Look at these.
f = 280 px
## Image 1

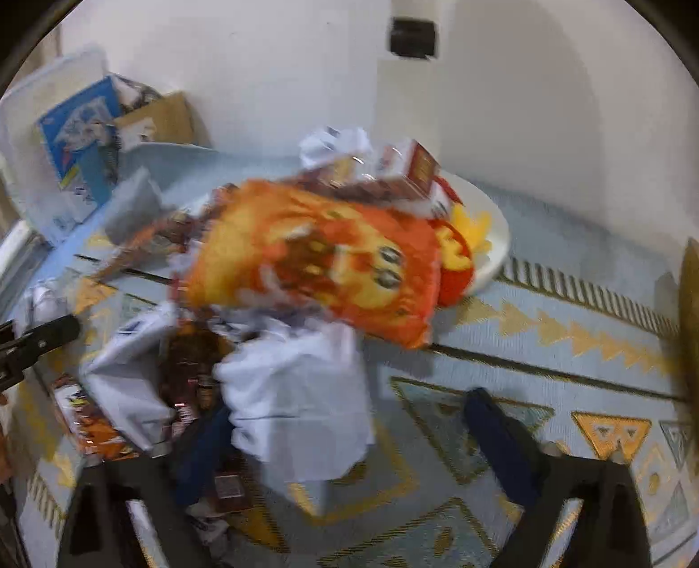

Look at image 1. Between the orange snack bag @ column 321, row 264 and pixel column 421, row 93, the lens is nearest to the orange snack bag @ column 321, row 264.
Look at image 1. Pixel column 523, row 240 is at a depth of 171 mm.
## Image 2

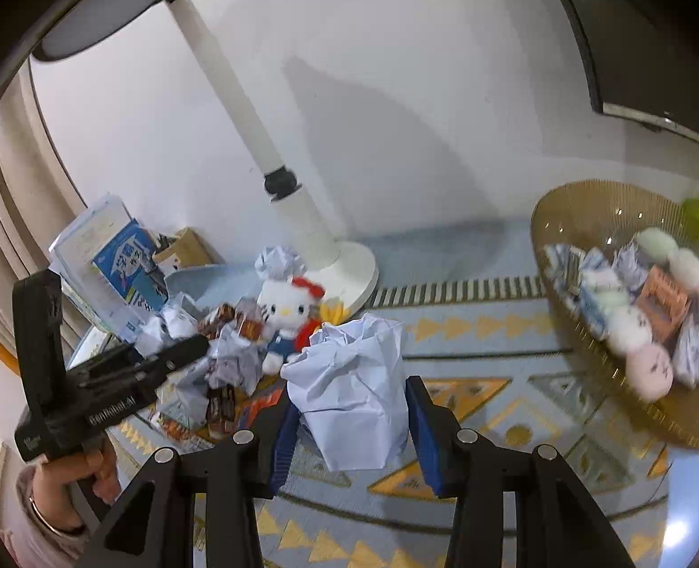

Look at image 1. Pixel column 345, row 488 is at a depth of 80 mm.
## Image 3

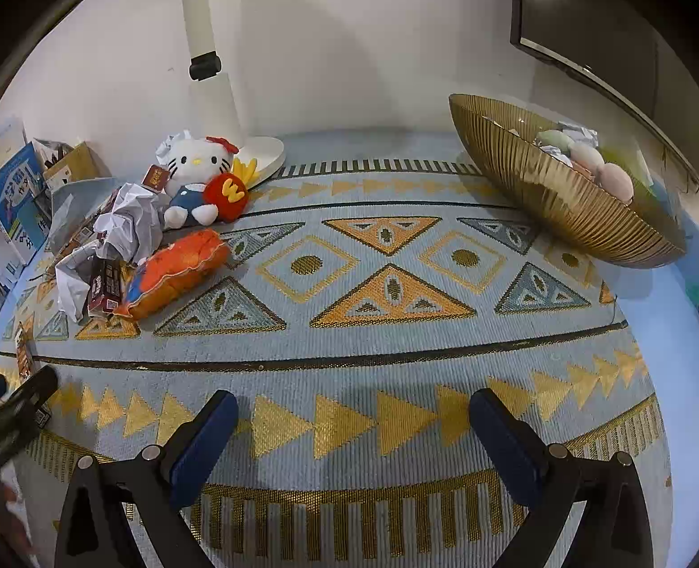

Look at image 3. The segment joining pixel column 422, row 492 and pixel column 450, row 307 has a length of 89 mm.
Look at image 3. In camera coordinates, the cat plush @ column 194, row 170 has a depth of 163 mm.
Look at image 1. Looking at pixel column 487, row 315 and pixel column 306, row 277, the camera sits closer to pixel column 306, row 277.
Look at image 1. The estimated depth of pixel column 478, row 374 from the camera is 107 mm.
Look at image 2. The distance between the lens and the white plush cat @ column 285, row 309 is 230 mm.
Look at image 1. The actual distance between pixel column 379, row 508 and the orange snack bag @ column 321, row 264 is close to 86 mm.
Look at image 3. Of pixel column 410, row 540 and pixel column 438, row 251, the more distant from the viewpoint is pixel column 438, row 251.
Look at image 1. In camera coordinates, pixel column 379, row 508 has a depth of 74 mm.
